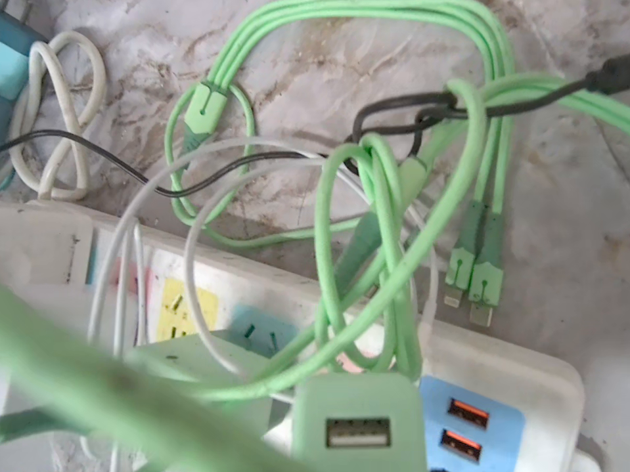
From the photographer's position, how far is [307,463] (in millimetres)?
79

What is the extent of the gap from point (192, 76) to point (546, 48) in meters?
0.179

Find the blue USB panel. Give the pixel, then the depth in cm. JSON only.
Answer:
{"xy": [472, 453], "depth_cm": 13.3}

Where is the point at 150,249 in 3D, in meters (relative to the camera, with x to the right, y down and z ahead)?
(-0.076, 0.006, 0.217)

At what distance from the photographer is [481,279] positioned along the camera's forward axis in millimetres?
155

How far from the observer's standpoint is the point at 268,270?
0.631ft

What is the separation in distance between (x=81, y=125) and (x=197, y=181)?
10.1 centimetres

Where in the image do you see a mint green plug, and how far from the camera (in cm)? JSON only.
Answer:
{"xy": [357, 465], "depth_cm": 7.8}

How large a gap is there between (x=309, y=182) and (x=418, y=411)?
0.453 ft

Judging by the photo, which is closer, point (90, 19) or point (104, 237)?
point (104, 237)

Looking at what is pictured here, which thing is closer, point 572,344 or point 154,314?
point 572,344

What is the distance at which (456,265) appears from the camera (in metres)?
0.162

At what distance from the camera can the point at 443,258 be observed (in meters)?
0.169

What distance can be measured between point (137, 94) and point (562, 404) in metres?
0.263

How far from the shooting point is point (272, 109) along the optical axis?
22.0 centimetres

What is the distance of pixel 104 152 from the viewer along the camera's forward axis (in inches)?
11.03

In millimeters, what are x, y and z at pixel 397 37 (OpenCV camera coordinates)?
(36, -78, 185)

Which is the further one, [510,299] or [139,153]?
[139,153]

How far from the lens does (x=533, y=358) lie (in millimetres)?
137
